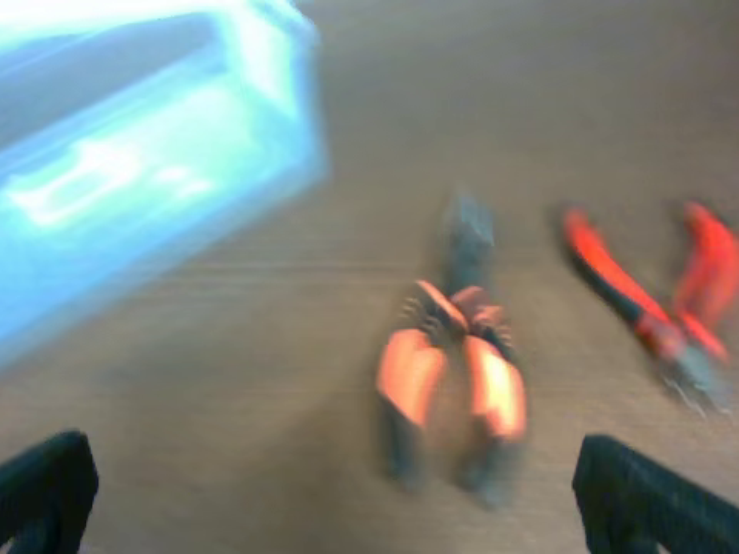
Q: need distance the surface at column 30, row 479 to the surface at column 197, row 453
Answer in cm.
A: It comes to 15.9cm.
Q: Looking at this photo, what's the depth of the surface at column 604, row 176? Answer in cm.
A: It's 29.7cm away.
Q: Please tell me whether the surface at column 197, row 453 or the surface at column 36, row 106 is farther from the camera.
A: The surface at column 36, row 106, I'd say.
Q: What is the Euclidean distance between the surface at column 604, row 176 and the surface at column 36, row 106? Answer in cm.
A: It comes to 41.7cm.
